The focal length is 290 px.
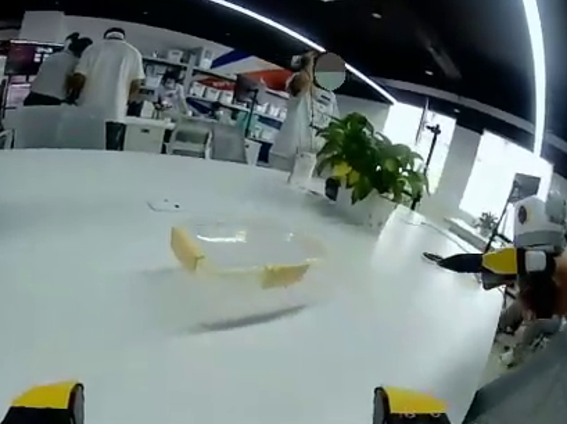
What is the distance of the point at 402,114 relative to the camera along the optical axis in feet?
18.863

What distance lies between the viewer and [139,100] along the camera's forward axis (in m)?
4.657

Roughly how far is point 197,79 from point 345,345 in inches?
229.76

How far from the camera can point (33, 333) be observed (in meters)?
0.168

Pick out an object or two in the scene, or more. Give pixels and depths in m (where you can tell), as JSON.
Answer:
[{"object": "white table", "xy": [70, 270], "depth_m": 0.266}, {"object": "potted green plant", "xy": [366, 166], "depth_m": 0.841}, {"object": "clear plastic food container", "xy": [244, 252]}]

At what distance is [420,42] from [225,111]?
3540mm

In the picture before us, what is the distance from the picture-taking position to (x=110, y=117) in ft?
6.800

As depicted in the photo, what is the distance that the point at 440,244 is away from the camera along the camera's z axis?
3.722 ft

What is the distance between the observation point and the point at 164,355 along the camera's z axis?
0.701 feet

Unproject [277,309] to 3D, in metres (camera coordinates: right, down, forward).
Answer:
(-0.005, 0.117, 0.341)

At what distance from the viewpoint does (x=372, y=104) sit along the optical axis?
6309 millimetres

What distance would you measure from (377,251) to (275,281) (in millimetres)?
475

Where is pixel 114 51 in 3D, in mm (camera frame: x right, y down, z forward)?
(-1319, -1419, 1910)

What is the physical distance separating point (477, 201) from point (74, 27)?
771.3 centimetres

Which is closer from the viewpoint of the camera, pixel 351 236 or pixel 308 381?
pixel 308 381

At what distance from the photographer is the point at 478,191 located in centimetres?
461.9

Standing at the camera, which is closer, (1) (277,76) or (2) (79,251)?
(2) (79,251)

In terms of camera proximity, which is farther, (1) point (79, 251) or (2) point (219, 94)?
(2) point (219, 94)
